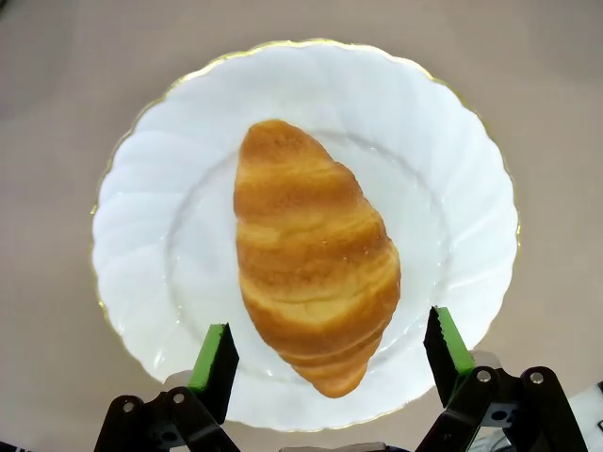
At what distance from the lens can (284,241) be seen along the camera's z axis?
0.400ft

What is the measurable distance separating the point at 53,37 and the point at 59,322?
173 mm

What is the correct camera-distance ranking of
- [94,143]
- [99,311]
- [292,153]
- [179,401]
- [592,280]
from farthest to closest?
[592,280] → [99,311] → [94,143] → [292,153] → [179,401]

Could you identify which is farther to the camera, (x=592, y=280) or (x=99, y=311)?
(x=592, y=280)

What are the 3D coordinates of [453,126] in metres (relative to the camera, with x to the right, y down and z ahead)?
(0.067, -0.046, 0.136)

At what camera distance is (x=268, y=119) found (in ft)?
0.434

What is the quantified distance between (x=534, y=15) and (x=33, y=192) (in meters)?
0.292

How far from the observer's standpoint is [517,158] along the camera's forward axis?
15.8 cm

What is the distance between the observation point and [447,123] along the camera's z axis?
135mm

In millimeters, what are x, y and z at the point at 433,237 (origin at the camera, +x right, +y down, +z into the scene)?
(64, 3, 159)

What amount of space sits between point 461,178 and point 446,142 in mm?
19

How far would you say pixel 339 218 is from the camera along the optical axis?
0.124m

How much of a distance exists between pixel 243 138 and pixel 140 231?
6.5cm

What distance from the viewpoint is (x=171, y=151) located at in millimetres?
134

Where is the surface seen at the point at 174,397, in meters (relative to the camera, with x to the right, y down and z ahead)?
(-0.040, 0.052, 0.093)

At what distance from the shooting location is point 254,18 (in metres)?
0.127

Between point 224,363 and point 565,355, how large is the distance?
297mm

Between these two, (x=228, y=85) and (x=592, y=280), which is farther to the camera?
(x=592, y=280)

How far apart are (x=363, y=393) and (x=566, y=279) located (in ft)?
0.551

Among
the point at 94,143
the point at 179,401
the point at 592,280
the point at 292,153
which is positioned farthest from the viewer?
the point at 592,280

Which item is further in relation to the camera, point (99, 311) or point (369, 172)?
point (99, 311)

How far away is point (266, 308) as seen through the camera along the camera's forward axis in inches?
5.11

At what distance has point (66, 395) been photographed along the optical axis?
8.21 inches
